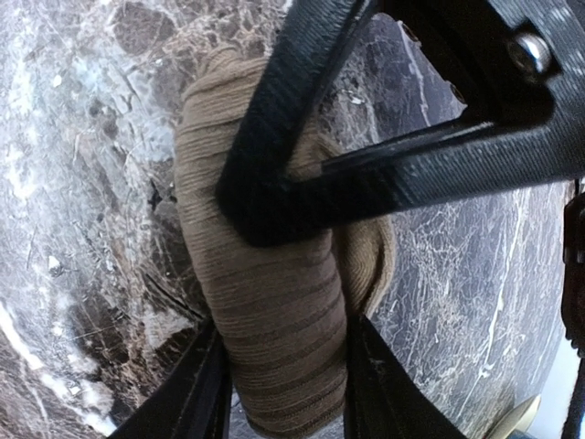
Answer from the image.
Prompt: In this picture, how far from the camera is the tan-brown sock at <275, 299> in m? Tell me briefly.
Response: It's 0.069 meters away.

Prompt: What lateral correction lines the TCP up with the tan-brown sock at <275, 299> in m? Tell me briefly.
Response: It comes to 0.003 meters left.

